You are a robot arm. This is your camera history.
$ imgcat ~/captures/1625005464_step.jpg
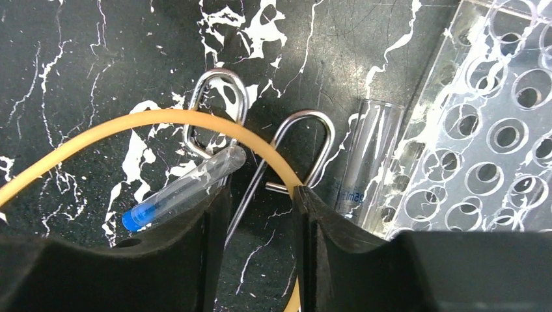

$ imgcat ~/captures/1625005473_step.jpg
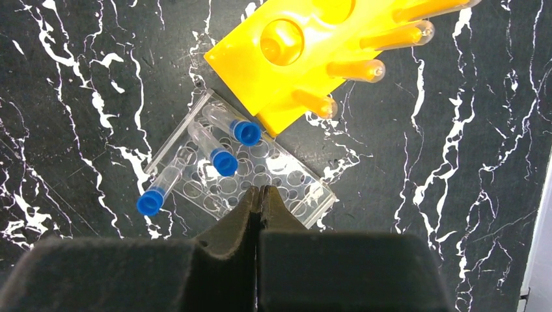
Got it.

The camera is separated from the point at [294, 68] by 142mm.
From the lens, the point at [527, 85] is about 260mm away.
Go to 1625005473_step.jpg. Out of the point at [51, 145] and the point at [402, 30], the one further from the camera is the point at [51, 145].
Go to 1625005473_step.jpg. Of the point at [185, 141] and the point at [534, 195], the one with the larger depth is the point at [534, 195].
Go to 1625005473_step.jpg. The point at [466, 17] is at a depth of 234mm.
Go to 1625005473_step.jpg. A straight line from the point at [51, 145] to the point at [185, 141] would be 107mm long.
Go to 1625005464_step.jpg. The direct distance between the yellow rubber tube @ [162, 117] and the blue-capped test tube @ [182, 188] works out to 42mm.
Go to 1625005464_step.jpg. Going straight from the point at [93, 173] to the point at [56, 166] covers 23mm.
